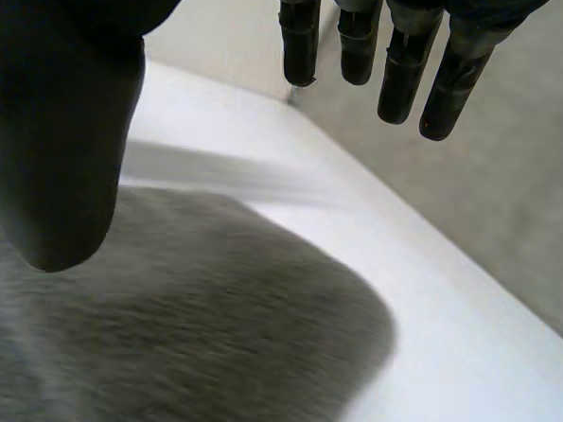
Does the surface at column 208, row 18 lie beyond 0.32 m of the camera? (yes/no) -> Yes.
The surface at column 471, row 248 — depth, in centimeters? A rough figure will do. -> About 65 cm.
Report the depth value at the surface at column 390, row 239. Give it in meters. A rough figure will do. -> About 0.54 m.
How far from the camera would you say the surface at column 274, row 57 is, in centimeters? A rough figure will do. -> About 86 cm.
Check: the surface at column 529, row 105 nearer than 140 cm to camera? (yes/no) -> Yes.
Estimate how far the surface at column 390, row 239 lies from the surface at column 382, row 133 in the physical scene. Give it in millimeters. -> About 315 mm.
